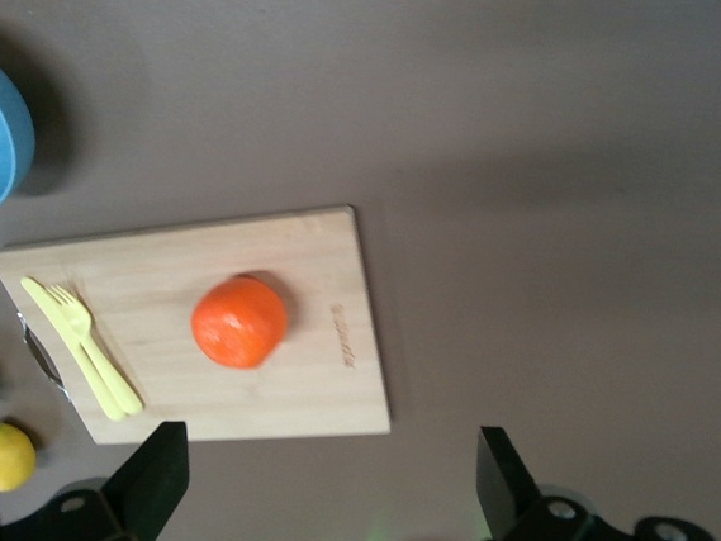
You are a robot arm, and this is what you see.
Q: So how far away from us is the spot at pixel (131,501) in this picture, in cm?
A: 11.6
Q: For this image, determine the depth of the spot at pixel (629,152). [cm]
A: 35.7
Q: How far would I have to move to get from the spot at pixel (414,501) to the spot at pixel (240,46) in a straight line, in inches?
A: 19.6
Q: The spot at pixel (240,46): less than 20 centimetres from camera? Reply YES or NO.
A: NO
